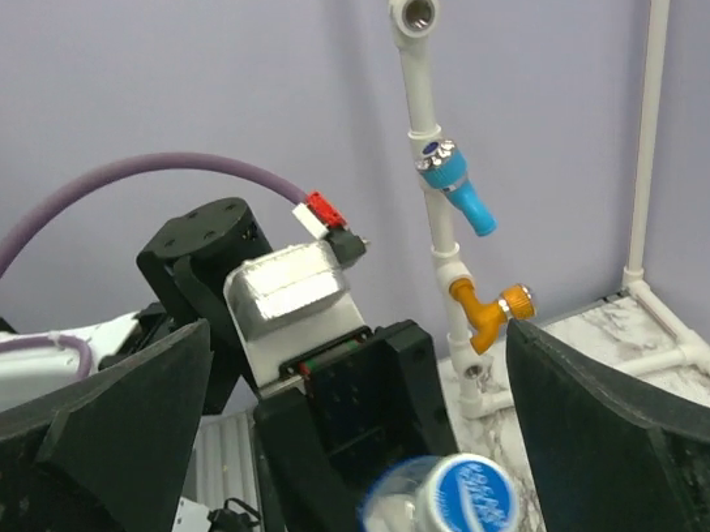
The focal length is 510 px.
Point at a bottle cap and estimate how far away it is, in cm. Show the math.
Position in the image: (467, 503)
Endpoints: (416, 511), (518, 511)
Size in pixels = 518 - 416 = 102 px
Physical size: about 3.2 cm
Distance from the camera = focal length * physical size / size in pixels = 510 * 3.2 / 102 = 16.0 cm
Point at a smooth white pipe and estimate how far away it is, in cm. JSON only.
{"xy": [653, 72], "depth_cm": 71.4}
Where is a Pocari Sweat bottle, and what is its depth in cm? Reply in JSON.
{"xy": [439, 515], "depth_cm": 15.6}
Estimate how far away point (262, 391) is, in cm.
22.9
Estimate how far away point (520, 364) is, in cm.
13.0
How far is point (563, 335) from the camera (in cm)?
89.7
